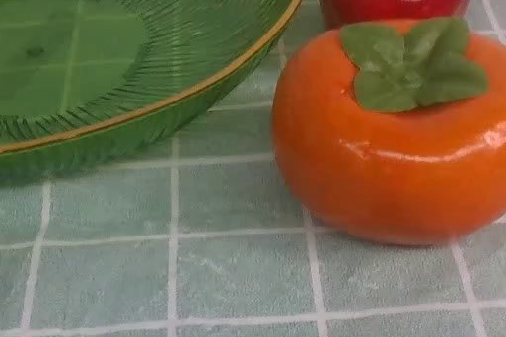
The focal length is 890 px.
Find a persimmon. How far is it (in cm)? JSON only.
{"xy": [411, 117], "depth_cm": 27.4}
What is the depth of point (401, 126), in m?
0.273
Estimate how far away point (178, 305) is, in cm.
29.4
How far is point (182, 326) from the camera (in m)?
0.287
